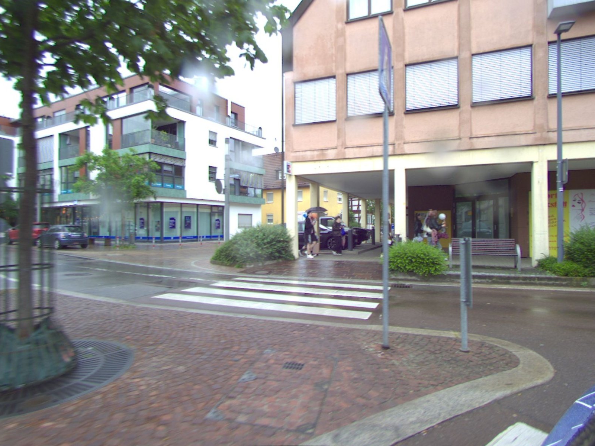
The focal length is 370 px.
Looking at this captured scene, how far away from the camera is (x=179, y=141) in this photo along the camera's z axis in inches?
1123

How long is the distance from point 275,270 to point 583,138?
9501 millimetres

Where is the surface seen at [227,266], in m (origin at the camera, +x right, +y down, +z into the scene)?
(-2.39, 1.40, 12.42)

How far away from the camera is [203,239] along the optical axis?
3093cm

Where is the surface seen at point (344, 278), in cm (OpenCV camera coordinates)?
(127, 145, 1011)

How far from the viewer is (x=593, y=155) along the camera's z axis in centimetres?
1052

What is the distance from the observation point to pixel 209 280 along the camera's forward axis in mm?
9589

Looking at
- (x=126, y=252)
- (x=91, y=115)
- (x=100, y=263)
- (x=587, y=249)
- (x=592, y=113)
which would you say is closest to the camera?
(x=91, y=115)

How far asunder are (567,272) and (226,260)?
9.74 metres

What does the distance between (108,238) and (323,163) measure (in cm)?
2419

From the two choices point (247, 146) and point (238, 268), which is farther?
point (247, 146)

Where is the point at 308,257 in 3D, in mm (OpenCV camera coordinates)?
(399, 1268, 14342)

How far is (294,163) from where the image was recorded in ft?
44.9

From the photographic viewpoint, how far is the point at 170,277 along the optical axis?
394 inches

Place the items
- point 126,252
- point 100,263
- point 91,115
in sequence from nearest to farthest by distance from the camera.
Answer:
point 91,115, point 100,263, point 126,252

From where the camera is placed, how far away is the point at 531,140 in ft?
35.8

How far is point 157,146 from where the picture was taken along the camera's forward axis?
26.3 m

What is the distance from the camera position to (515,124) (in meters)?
11.1

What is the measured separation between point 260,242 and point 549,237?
8705 mm

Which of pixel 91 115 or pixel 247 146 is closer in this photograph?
pixel 91 115

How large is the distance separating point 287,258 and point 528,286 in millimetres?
7351

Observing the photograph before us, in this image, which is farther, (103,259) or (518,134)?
(103,259)

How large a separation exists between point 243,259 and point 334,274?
3.27 meters
